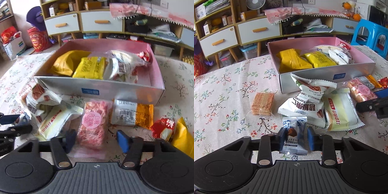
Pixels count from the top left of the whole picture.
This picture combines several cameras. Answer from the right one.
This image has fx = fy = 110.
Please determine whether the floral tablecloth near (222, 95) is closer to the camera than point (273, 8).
yep

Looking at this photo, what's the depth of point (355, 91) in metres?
approximately 0.183 m

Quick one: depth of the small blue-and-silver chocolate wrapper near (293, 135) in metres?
approximately 0.136 m

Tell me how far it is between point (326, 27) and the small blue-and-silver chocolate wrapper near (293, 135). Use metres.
approximately 1.196 m

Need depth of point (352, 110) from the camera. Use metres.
approximately 0.160 m

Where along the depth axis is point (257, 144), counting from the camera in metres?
approximately 0.088 m

